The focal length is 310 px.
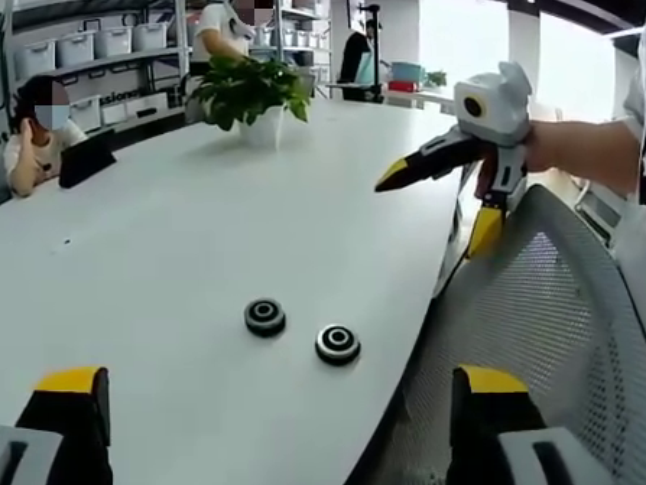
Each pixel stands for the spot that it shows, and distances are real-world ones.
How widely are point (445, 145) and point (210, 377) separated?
343 millimetres

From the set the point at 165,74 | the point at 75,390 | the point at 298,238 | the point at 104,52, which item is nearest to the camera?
the point at 75,390

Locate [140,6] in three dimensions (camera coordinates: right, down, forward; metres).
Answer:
(-1.599, -2.168, 1.778)

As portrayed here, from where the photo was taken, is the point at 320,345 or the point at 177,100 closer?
the point at 320,345

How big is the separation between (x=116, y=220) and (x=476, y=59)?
561.7cm

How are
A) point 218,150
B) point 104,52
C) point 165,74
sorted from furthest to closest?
point 165,74 → point 104,52 → point 218,150

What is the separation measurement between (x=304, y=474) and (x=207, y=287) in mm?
257

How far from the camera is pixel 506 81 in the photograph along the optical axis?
0.22 metres

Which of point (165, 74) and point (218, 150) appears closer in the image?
point (218, 150)

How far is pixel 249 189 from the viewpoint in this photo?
62.2cm

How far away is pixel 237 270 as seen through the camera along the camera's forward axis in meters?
0.40

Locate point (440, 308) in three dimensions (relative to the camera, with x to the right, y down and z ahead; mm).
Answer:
(146, 81, 353)

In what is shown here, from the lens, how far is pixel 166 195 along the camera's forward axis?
606 millimetres

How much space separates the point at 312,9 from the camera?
11.369ft

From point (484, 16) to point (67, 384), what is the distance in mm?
6050

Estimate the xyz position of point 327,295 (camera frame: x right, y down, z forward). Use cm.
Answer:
(0.6, 6.4, 36.8)

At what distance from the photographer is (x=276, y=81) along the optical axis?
0.80 metres

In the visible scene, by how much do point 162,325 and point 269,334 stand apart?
128 mm

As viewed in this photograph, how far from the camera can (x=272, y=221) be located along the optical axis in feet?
1.69

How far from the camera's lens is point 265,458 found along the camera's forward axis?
20.0 cm

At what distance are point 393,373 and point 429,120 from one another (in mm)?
1411

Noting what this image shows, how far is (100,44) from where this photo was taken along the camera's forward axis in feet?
4.60

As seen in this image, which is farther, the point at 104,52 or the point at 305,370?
the point at 104,52
